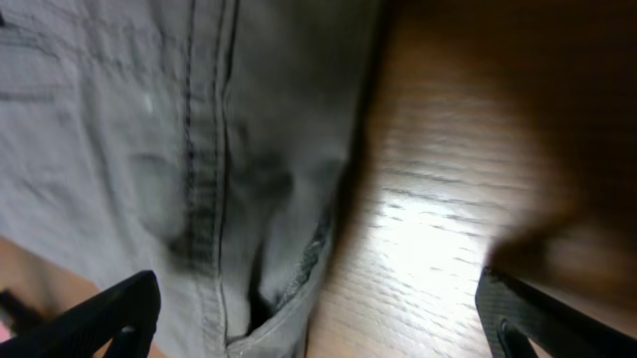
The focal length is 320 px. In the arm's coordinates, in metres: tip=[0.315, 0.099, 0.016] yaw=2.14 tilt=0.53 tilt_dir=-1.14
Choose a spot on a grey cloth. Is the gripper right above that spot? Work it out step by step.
Grey cloth: at (180, 100)
Where the gripper would land: (358, 244)
Gap right in the picture ≈ -0.082 m
Gap up in the picture ≈ 0.048 m
Picture right, in the arm's axes = (cos(yaw), sin(yaw)) = (cos(2.14), sin(2.14)) = (-0.539, 0.842)
Picture up, in the arm's axes = (-sin(yaw), cos(yaw)) = (-0.842, -0.539)
Move = gap right × picture right + gap up × picture up = -0.082 × (-0.539, 0.842) + 0.048 × (-0.842, -0.539) = (0.004, -0.095) m
Goal = tip + move = (0.315, 0.099) + (0.004, -0.095) = (0.319, 0.004) m
Distance to move = √(0.004² + (-0.095)²) = 0.095 m
Lined up (within 0.02 m)? 0.095 ≥ 0.02, so no
